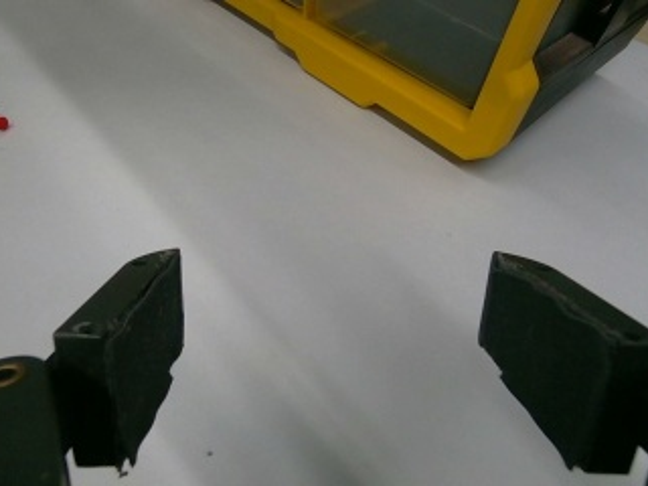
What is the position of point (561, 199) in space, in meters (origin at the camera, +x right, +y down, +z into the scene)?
(0.115, -0.021, 0.222)

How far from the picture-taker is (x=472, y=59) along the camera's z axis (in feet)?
0.67

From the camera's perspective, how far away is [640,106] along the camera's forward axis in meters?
0.28

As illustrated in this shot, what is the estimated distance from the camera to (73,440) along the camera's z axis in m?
0.07

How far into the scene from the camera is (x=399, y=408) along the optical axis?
6.08 inches

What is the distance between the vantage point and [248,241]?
192mm

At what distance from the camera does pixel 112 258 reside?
18.2 centimetres

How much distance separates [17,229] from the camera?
0.19m

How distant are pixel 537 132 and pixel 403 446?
0.19 meters

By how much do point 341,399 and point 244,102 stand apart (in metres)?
0.17

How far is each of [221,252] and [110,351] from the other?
4.98 inches

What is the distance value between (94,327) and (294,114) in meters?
0.20

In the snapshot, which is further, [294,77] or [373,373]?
[294,77]

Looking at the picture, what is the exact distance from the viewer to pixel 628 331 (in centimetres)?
7.0

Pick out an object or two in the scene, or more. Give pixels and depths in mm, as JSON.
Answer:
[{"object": "yellow organizer", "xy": [426, 82], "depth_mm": 227}]

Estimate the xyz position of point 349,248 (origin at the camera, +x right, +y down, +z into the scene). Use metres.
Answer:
(0.011, 0.002, 0.194)

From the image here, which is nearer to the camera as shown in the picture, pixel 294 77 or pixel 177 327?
pixel 177 327

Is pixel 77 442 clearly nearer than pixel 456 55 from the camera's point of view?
Yes
